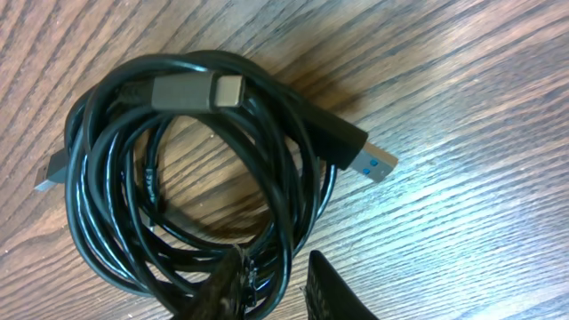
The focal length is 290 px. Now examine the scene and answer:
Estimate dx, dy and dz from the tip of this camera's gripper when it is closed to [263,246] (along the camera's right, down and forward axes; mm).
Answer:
(-8, 3, 28)

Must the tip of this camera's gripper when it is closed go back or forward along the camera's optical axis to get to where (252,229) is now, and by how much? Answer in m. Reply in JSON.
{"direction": "forward", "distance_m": 0.050}

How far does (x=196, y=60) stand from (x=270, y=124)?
3.1cm

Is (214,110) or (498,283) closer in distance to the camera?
(214,110)

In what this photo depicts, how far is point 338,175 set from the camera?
0.127m

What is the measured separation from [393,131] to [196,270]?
106mm

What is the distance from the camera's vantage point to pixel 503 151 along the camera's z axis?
0.369 feet

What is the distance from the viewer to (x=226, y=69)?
0.092 m

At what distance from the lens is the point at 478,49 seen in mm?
100

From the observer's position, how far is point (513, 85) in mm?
103

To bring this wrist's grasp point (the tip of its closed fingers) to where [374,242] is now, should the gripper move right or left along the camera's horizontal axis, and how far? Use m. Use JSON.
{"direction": "right", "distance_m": 0.045}

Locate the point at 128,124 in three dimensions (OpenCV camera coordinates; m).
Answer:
(-0.055, -0.013, 0.103)

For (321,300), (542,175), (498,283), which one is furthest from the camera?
(498,283)

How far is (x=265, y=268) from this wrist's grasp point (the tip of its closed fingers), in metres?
0.027

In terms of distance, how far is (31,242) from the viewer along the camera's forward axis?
0.578ft

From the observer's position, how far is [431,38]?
0.101 metres

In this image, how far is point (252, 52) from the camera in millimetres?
112

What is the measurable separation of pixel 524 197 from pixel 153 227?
0.564ft

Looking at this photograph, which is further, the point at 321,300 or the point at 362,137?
the point at 362,137

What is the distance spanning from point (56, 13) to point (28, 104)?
0.048 metres

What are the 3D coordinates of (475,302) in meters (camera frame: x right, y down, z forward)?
(0.097, 0.072, 0.144)

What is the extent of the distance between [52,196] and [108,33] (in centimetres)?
10.1

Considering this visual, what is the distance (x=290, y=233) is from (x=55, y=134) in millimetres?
127

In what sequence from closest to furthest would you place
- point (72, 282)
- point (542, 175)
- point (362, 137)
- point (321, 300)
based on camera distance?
point (321, 300) → point (362, 137) → point (542, 175) → point (72, 282)

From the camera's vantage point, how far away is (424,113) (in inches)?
4.37

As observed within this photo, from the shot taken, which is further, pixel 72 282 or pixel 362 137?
pixel 72 282

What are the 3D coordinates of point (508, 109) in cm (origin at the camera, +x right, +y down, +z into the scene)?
(8.4, -1.8, 10.6)
